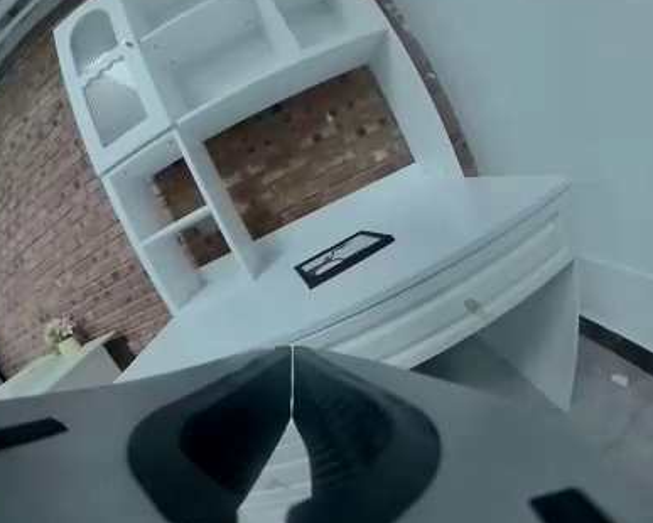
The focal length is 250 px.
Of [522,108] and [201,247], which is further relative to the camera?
[201,247]

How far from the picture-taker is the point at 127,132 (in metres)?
0.54

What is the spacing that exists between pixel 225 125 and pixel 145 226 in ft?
1.46

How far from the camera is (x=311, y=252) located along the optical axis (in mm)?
741

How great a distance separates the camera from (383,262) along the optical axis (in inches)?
18.20

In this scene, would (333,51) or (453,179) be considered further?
(453,179)

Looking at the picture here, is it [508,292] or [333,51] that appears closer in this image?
[508,292]

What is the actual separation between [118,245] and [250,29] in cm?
106.7

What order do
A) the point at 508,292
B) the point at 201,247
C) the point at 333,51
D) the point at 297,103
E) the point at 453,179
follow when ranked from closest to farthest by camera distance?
1. the point at 508,292
2. the point at 333,51
3. the point at 453,179
4. the point at 297,103
5. the point at 201,247

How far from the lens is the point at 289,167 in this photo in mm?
942

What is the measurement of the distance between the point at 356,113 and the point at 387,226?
0.58 meters

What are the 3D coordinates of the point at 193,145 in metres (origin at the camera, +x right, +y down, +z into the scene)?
(-0.407, -0.349, 0.664)

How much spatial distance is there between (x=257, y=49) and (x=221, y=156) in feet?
1.43

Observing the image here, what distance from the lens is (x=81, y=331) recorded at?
996mm

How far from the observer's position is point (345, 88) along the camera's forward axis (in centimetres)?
88.7

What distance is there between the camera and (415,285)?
0.39 meters

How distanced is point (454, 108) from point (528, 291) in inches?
34.00

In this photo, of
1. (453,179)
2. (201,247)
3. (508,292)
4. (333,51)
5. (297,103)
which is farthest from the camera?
(201,247)

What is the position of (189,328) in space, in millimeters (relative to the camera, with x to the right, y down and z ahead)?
(-332, 173, 577)

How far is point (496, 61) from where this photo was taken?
0.57 meters

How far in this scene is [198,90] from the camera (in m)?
0.74

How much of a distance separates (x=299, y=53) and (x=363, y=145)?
468 millimetres

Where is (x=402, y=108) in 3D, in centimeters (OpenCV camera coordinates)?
(28.0, -52.6, 79.0)
